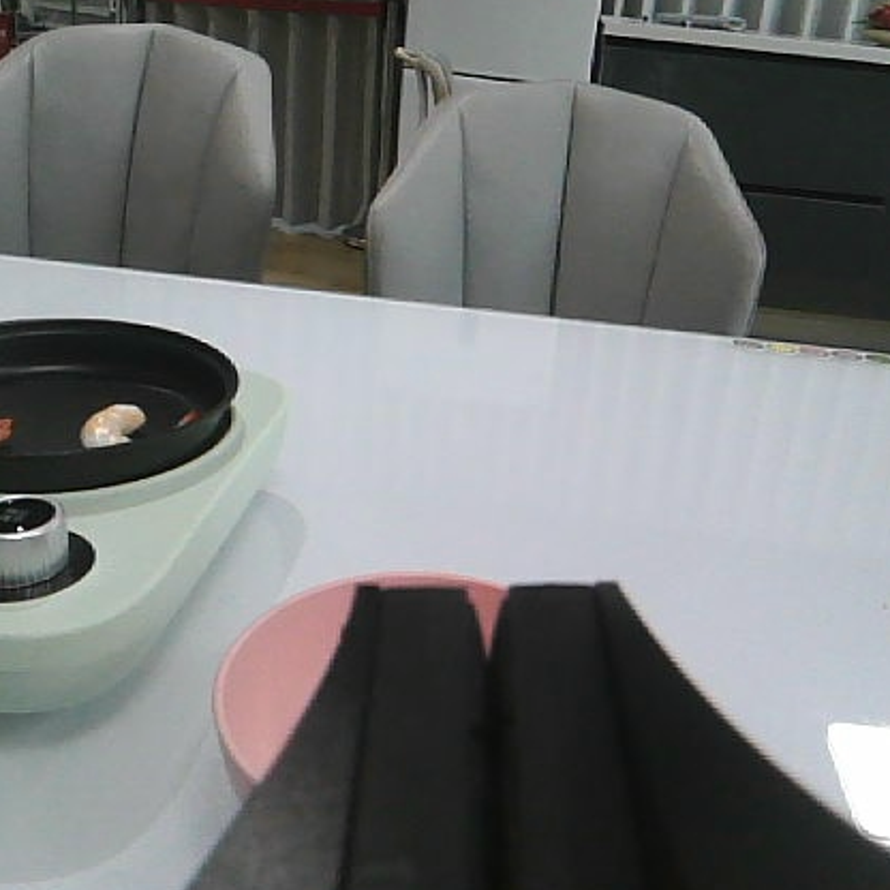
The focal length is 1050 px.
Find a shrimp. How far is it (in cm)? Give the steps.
Location: (112, 424)
Endpoints: (82, 425), (140, 425)
Apparent span = 140 − 82 = 58 px
Actual span ≈ 2.7 cm
Distance from the camera = focal length × actual span / apparent span = 1050 × 2.7 / 58 = 48.9 cm
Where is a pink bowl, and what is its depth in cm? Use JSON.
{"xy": [272, 670], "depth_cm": 35.1}
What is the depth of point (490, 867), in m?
0.07
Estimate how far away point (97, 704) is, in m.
0.41
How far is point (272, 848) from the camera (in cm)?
7.3
